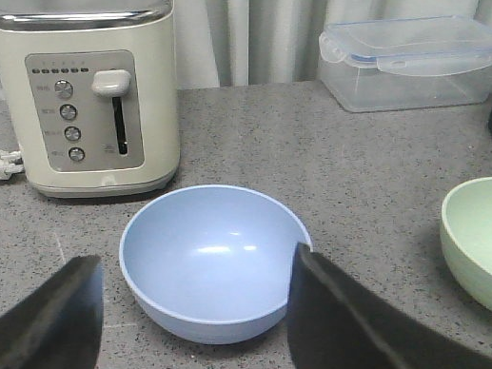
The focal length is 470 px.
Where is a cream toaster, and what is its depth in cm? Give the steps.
Pixel: (81, 37)
Edge pixels: (3, 85), (174, 77)
Span in pixels = √((174 − 3)² + (85 − 77)²) = 171 px
Actual span ≈ 13.9 cm
Distance = focal length × actual span / span in pixels = 470 × 13.9 / 171 = 38.2 cm
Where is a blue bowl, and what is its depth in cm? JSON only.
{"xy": [207, 249], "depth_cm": 38.2}
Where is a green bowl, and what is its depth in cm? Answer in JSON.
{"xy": [468, 227], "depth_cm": 37.7}
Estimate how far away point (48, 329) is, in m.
0.082
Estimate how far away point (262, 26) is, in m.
0.646
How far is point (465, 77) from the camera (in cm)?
56.1
